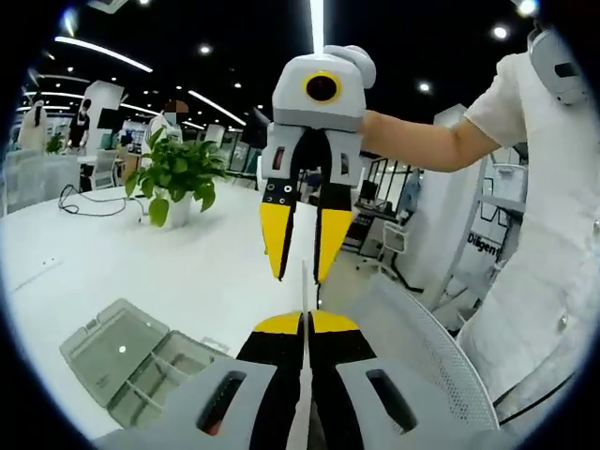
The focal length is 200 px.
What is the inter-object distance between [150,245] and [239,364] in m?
0.527

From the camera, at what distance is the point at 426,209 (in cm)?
230.3

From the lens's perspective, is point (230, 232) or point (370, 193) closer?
point (230, 232)

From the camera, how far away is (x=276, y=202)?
0.131 meters

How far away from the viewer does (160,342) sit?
0.513 feet

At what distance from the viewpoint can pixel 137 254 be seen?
347mm

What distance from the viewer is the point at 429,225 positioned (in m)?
2.153

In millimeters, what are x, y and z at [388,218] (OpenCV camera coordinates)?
(1239, -76, 2740)

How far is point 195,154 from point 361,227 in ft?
9.026

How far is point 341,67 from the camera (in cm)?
10.8

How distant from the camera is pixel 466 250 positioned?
149.3 cm

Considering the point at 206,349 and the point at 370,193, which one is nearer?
the point at 206,349

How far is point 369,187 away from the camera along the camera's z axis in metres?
3.351

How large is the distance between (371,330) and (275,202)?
0.731ft

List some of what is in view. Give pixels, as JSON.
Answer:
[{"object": "thin clear divider", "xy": [305, 292]}]

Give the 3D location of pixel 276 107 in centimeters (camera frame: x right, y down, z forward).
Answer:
(-2.3, -9.5, 14.0)

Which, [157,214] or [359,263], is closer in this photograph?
[157,214]

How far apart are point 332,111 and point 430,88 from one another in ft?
10.953
